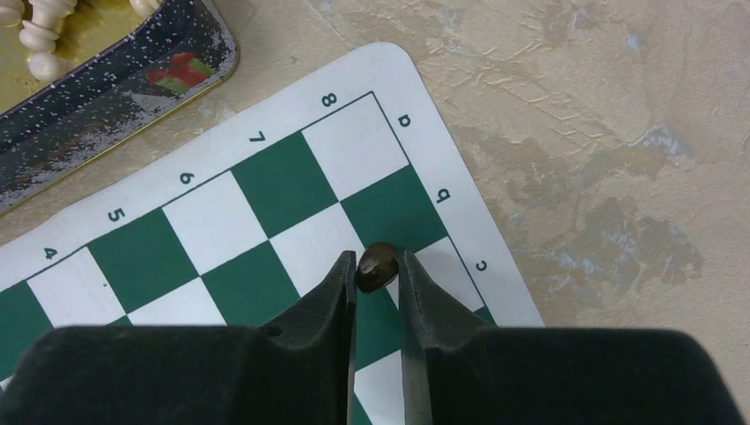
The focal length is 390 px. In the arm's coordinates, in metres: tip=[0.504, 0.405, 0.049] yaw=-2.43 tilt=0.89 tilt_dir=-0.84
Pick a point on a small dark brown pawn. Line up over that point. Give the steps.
Small dark brown pawn: pixel (378, 261)
Going straight down, the gripper lands at: (377, 257)
Gap right in the image ~ 0.001 m
Gap up in the image ~ -0.001 m
Image right, in the arm's axes = (cos(yaw), sin(yaw)) = (cos(-2.43), sin(-2.43)) = (-0.757, -0.653)
Image up, in the arm's axes = (-sin(yaw), cos(yaw)) = (0.653, -0.757)
Move = gap right * image right + gap up * image up = 0.001 * (-0.757, -0.653) + (-0.001) * (0.653, -0.757) = (-0.001, 0.000) m
Target = tip + move = (0.504, 0.405) + (-0.001, 0.000) = (0.503, 0.405) m
Length of the move = sqrt((-0.001)**2 + 0.000**2) = 0.001 m
Lined up before the move (within 0.02 m)? 0.001 < 0.02, so yes
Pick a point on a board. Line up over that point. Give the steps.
Board: pixel (326, 173)
Going straight down, the gripper lands at: (377, 257)
Gap right in the image ~ -0.024 m
Gap up in the image ~ 0.035 m
Image right, in the arm's axes = (cos(yaw), sin(yaw)) = (cos(-2.43), sin(-2.43)) = (-0.757, -0.653)
Image up, in the arm's axes = (-sin(yaw), cos(yaw)) = (0.653, -0.757)
Move = gap right * image right + gap up * image up = -0.024 * (-0.757, -0.653) + 0.035 * (0.653, -0.757) = (0.041, -0.011) m
Target = tip + move = (0.504, 0.405) + (0.041, -0.011) = (0.545, 0.394) m
Length of the move = sqrt(0.041**2 + (-0.011)**2) = 0.042 m
Lined up before the move (within 0.02 m)? 0.042 >= 0.02, so no
